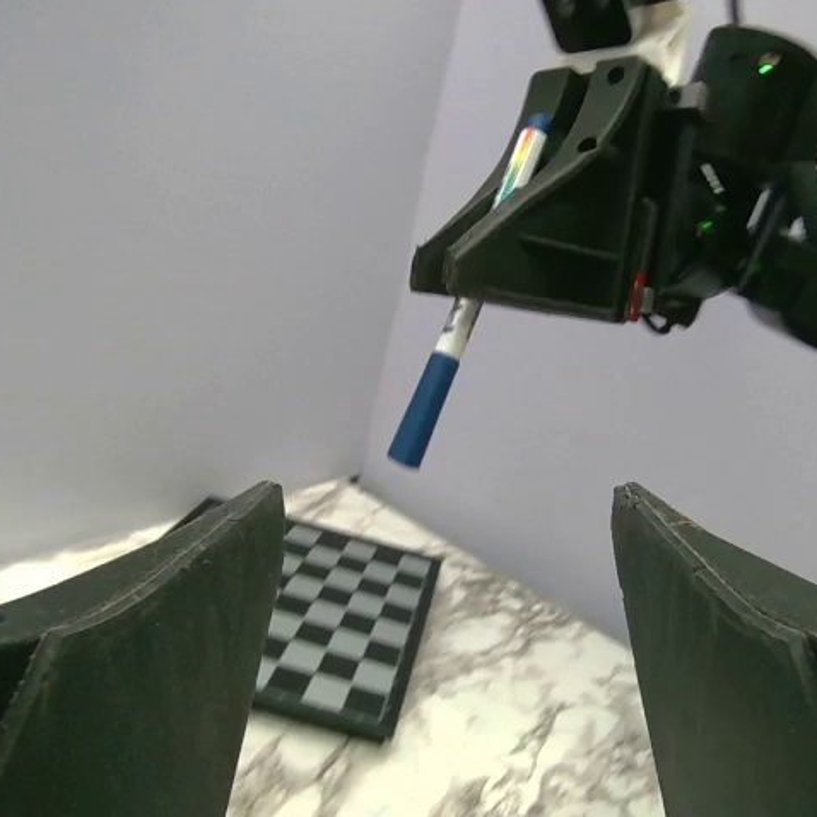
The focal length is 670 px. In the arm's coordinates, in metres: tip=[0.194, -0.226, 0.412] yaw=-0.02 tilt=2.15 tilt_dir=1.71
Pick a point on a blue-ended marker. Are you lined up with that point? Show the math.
Blue-ended marker: at (423, 414)
Going straight down, the gripper lands: below the picture
Error right in the picture ~ -0.012 m
Error up in the picture ~ 0.084 m
Picture right, in the arm's axes = (cos(yaw), sin(yaw)) = (cos(-0.02), sin(-0.02)) = (1.000, -0.020)
Picture up, in the arm's axes = (-sin(yaw), cos(yaw)) = (0.020, 1.000)
Move = error right * picture right + error up * picture up = -0.012 * (1.000, -0.020) + 0.084 * (0.020, 1.000) = (-0.010, 0.084) m
New position = tip + move = (0.194, -0.226) + (-0.010, 0.084) = (0.184, -0.142) m
Length of the move = sqrt((-0.010)**2 + 0.084**2) = 0.085 m
Lined up (within 0.02 m)? 0.085 >= 0.02, so no
